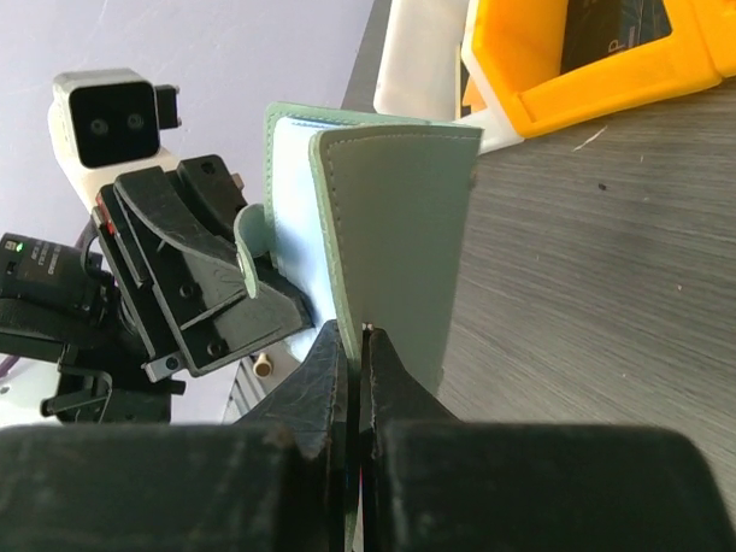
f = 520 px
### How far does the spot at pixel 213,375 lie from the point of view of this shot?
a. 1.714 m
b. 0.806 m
b.

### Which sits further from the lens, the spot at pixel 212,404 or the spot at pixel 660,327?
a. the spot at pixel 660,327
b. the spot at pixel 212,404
b.

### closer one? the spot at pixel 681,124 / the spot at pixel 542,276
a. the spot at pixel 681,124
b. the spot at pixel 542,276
a.

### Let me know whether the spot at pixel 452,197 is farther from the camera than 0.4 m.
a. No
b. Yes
a.

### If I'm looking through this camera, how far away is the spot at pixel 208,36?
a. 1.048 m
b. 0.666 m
b.

